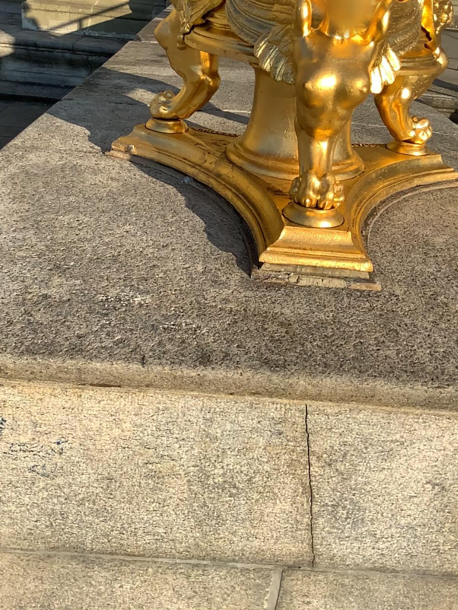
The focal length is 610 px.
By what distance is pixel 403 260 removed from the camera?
113cm

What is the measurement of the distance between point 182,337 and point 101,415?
0.82 feet

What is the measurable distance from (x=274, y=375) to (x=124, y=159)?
870 mm

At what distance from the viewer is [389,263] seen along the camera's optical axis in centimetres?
112

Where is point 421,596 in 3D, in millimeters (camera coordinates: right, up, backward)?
(383, -581, -1249)

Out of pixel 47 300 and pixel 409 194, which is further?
pixel 409 194

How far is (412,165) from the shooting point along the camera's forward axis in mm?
1526

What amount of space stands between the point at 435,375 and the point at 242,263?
0.39m

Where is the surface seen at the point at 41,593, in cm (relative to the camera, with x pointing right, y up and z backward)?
(-37, -57, -124)

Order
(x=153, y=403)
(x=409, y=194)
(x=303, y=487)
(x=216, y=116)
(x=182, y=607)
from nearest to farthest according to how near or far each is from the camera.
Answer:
(x=153, y=403) → (x=303, y=487) → (x=182, y=607) → (x=409, y=194) → (x=216, y=116)

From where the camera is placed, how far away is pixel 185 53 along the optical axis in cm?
140

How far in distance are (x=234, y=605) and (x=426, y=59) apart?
3.75ft

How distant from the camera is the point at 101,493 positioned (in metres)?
1.10

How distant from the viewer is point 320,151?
1061 millimetres

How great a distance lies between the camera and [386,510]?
1.12 m

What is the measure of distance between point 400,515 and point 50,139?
1.22 m

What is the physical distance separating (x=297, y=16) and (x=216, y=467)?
77 cm

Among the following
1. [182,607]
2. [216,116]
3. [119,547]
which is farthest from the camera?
[216,116]

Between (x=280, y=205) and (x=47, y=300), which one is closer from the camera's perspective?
(x=47, y=300)

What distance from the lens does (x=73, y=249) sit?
1.06 meters

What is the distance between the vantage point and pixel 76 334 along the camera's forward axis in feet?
2.78

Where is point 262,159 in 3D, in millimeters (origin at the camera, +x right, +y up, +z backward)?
(71, 306, -1270)

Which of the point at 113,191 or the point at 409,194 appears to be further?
the point at 409,194
